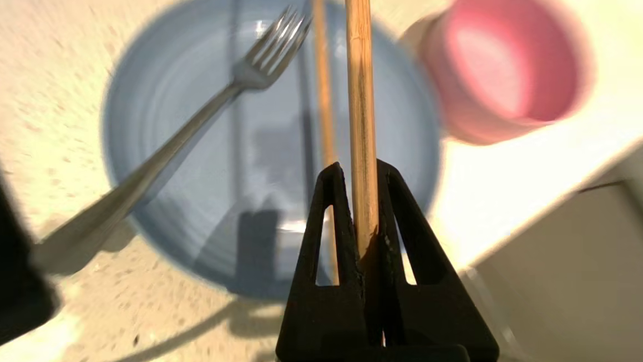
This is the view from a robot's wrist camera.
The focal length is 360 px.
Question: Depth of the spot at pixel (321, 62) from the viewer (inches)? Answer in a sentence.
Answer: Along the camera's viewing axis, the spot at pixel (321, 62) is 10.4 inches out.

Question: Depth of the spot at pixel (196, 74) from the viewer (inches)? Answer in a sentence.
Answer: Along the camera's viewing axis, the spot at pixel (196, 74) is 9.5 inches out.

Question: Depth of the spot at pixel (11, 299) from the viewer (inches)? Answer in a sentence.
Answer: Along the camera's viewing axis, the spot at pixel (11, 299) is 7.5 inches out.

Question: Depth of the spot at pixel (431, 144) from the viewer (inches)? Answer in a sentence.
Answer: Along the camera's viewing axis, the spot at pixel (431, 144) is 9.5 inches out.

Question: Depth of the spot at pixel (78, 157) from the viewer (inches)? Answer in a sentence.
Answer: Along the camera's viewing axis, the spot at pixel (78, 157) is 8.7 inches out.

